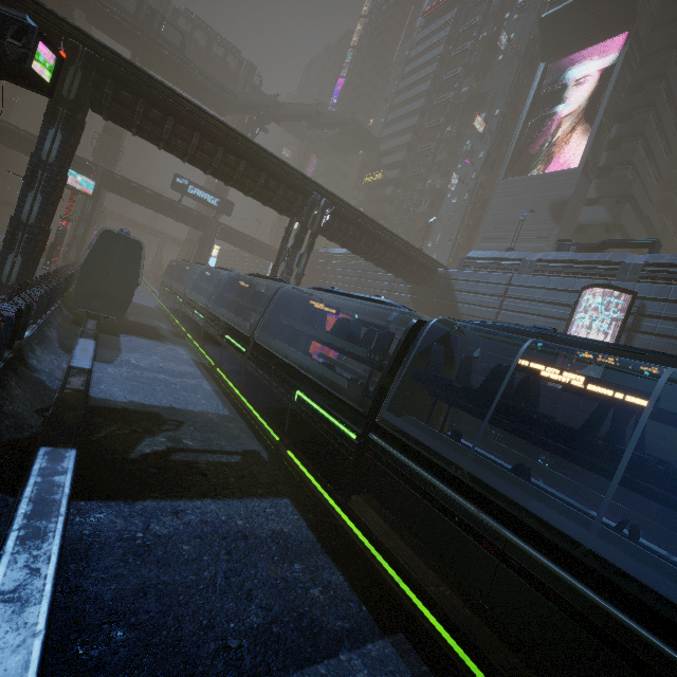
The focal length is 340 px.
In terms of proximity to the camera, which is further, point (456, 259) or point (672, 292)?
point (456, 259)

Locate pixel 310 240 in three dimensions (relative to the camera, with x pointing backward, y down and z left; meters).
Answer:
(-23.67, -6.84, 1.96)

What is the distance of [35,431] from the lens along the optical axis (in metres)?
8.36

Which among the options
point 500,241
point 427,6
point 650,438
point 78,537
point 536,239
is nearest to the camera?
point 78,537

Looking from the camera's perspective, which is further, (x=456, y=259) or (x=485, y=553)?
(x=456, y=259)

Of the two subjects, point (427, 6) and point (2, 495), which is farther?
point (427, 6)

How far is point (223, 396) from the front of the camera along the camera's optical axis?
53.8ft

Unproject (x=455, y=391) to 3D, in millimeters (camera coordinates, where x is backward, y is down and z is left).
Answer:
(-6660, 1051, -2300)

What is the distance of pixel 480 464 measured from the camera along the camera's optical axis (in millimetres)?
5902

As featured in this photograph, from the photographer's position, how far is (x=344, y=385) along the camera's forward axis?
9.35 m

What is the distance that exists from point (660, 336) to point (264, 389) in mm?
20423

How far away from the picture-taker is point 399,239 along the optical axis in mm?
26938

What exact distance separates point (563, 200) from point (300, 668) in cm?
4232

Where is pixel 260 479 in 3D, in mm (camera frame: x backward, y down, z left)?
(-10016, 4178, 2300)

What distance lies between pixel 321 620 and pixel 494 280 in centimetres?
2516

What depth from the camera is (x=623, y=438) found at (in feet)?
16.4

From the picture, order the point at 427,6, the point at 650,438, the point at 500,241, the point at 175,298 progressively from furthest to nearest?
the point at 427,6
the point at 500,241
the point at 175,298
the point at 650,438

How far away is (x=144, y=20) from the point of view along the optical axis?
137ft

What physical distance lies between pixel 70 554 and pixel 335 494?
5.84 metres

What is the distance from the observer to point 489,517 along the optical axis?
5320 millimetres

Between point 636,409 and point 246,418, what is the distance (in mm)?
12777

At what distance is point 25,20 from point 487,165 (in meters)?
49.5

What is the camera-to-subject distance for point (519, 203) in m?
38.3
